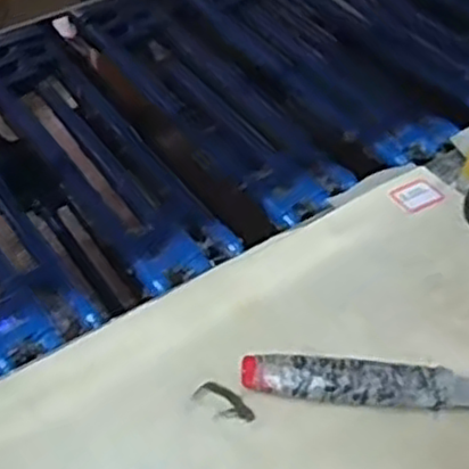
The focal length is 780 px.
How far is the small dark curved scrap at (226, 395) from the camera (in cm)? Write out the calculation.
Opposite edges: (199, 386), (253, 421)
True size ≈ 4.0 cm
Size in pixels = √((253 − 199)² + (421 − 386)²) = 64 px
Distance from the camera = focal length × true size / size in pixels = 780 × 4.0 / 64 = 48.8 cm
